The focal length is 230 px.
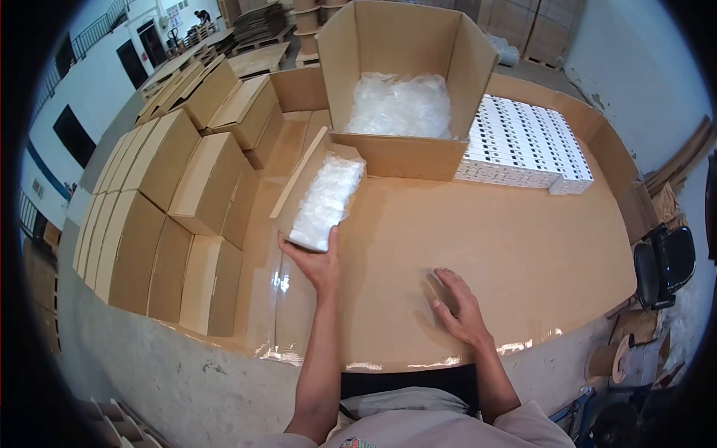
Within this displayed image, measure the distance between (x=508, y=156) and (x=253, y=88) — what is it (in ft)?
2.28

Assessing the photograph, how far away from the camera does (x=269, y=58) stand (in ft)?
6.68

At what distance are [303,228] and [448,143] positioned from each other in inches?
13.51

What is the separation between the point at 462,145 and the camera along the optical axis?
467mm

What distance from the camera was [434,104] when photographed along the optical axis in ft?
1.94

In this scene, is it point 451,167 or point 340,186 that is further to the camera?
point 451,167

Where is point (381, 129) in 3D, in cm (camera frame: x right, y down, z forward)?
(1.9, -19.6, 54.9)

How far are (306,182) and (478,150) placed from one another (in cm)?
42.0

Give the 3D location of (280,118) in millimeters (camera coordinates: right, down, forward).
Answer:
(-301, -292, 654)

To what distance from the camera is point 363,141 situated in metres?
0.47

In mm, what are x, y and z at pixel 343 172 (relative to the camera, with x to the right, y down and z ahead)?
(-63, -76, 472)

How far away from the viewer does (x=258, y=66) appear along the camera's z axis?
210.1cm

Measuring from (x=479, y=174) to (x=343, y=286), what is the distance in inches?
17.25

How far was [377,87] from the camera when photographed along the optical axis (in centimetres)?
58.8

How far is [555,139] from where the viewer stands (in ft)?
1.88

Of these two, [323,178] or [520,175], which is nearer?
[323,178]

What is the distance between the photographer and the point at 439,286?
1.498 feet

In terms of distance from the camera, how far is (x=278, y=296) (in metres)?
0.44

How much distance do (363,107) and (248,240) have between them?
45.6 cm

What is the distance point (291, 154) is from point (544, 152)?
2.513ft
